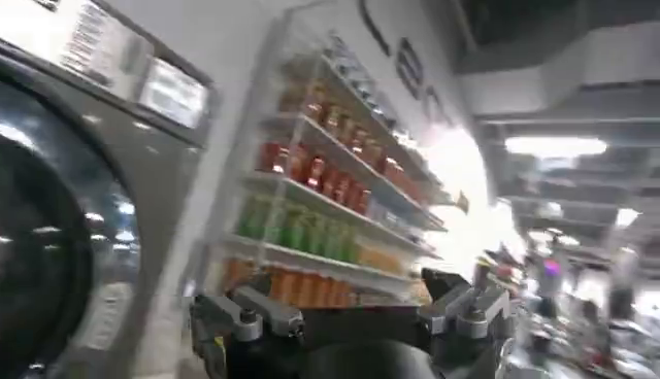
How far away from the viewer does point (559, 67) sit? 3.82 m
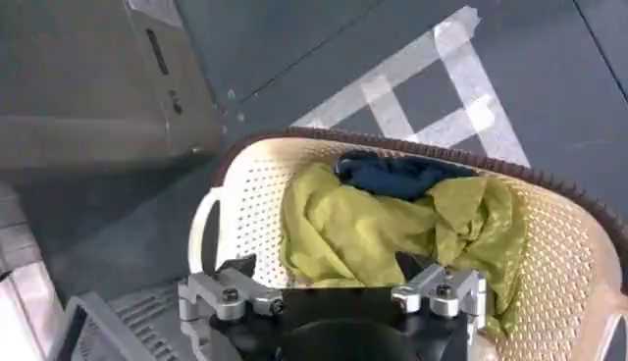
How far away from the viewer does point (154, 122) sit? 0.48 m
